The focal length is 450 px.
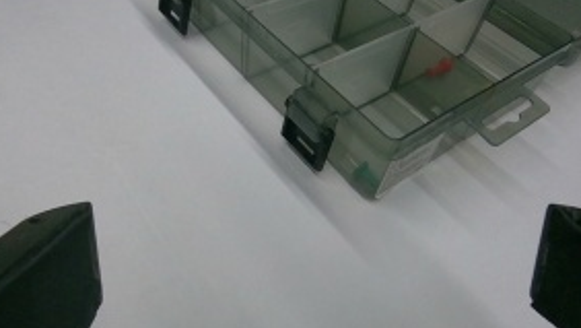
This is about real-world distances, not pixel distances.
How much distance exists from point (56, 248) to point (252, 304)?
4.04 inches

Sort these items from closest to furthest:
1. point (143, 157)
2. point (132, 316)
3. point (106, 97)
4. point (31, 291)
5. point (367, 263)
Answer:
point (31, 291) → point (132, 316) → point (367, 263) → point (143, 157) → point (106, 97)

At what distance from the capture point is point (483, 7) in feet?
0.815

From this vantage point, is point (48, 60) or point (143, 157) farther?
point (48, 60)

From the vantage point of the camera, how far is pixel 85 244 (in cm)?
8.1

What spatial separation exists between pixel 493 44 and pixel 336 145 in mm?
135

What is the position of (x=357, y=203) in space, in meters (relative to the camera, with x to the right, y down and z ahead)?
(0.029, 0.017, 0.198)

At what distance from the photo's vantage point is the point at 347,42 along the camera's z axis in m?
0.260

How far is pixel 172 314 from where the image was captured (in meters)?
0.158

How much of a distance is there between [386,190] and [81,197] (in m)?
0.131

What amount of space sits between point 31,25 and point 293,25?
5.86 inches

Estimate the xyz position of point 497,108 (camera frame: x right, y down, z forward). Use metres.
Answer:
(0.088, -0.023, 0.194)

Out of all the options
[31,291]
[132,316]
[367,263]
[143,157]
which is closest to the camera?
[31,291]

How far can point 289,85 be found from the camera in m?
0.204

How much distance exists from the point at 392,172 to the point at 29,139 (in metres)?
0.162

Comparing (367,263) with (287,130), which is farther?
(287,130)

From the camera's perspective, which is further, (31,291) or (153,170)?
(153,170)

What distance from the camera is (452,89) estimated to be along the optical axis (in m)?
0.213

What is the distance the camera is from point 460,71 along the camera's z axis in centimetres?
20.5

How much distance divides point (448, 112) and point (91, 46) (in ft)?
0.620

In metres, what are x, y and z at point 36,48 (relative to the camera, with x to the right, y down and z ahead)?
(-0.138, -0.062, 0.241)

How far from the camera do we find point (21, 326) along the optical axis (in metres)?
0.062

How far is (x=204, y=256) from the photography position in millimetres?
174
